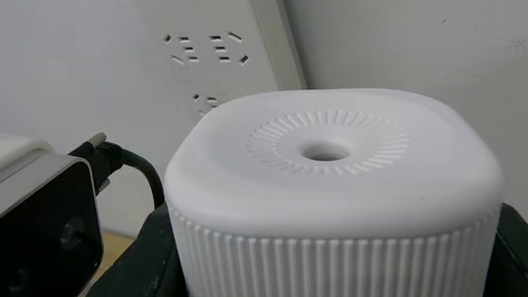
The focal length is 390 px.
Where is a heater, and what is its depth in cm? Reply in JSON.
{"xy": [332, 210], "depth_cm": 5.4}
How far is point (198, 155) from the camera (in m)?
0.068
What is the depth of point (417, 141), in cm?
7.0
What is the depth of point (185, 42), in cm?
20.7
